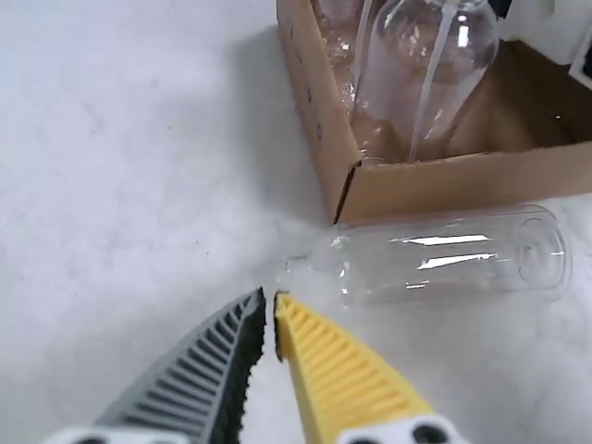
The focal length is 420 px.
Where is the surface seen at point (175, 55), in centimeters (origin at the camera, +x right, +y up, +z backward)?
(-7.1, 9.7, -24.4)

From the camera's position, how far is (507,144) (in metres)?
0.224

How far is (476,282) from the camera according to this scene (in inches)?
7.40

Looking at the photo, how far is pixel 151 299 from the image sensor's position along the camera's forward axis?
6.75 inches

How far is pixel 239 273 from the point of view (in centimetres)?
18.0

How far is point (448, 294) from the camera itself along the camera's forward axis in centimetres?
18.4

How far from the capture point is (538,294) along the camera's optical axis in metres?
0.188

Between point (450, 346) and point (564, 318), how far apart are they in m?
0.056

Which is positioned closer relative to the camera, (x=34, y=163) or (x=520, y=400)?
(x=520, y=400)

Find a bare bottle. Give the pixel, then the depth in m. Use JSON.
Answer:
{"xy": [444, 254], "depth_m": 0.193}

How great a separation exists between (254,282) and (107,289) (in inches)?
2.37

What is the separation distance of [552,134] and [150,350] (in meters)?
0.230

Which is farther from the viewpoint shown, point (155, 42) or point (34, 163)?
point (155, 42)

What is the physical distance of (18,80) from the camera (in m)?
0.224

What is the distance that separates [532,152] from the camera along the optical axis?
165 mm

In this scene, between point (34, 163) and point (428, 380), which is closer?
point (428, 380)

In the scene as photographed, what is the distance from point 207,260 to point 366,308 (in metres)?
0.072

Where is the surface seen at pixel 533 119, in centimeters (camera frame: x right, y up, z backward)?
(13.2, 5.7, -23.3)
